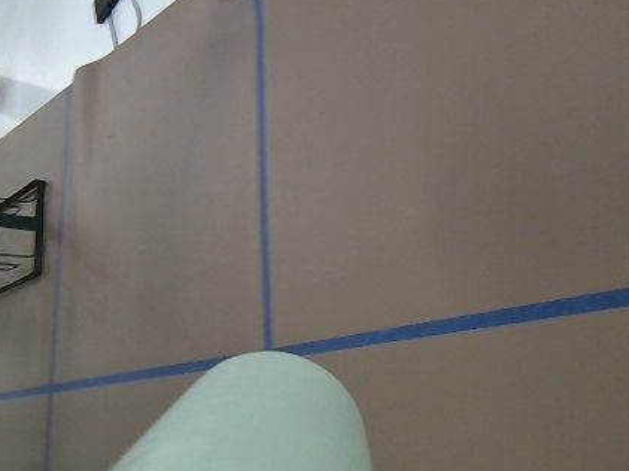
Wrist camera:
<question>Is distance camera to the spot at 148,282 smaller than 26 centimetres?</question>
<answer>No</answer>
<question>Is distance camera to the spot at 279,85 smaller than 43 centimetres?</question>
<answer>No</answer>
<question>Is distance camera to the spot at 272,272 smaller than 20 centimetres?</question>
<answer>No</answer>
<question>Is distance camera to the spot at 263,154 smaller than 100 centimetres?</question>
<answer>Yes</answer>
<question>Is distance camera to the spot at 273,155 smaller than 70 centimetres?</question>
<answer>Yes</answer>
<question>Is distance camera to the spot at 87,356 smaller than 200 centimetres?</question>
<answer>Yes</answer>
